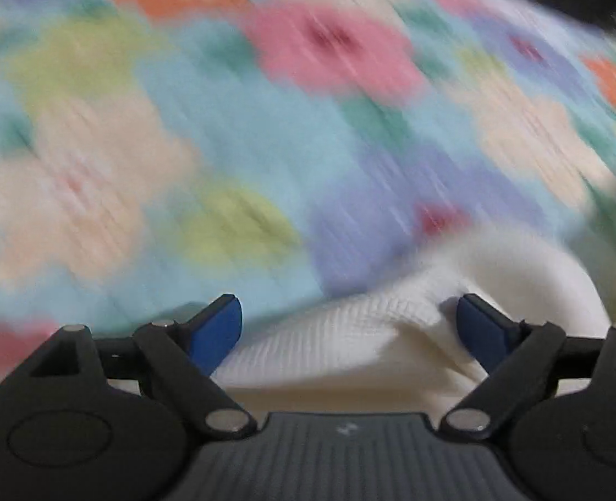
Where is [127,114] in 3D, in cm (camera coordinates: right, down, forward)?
(-11.5, -8.2, 23.2)

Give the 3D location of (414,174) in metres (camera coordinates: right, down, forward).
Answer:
(0.061, -0.043, 0.230)

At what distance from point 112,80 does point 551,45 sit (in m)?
0.474

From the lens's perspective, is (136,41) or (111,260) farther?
(136,41)

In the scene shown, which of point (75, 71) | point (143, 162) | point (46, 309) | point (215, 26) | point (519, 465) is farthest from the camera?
point (215, 26)

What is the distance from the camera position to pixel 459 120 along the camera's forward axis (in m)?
0.266

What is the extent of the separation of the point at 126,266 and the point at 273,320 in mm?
72

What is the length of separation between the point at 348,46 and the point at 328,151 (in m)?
0.125

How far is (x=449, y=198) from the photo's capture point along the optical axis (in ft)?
0.731

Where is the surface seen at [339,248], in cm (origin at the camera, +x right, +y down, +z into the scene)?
(1.5, -0.1, 19.7)

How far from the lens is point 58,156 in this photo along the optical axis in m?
0.208

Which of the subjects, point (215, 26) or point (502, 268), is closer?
point (502, 268)

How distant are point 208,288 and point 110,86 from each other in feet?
0.557

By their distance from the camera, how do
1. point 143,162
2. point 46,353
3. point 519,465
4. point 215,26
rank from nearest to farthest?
point 519,465 → point 46,353 → point 143,162 → point 215,26

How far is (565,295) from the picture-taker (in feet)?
0.505

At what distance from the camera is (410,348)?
15.0cm

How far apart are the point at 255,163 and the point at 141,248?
0.077 metres

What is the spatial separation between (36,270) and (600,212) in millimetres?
349

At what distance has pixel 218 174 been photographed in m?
0.214

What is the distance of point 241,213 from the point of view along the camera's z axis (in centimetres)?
20.2

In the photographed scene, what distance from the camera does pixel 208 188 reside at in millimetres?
207

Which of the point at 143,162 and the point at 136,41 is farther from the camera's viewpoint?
the point at 136,41

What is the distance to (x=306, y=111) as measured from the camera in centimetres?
24.7
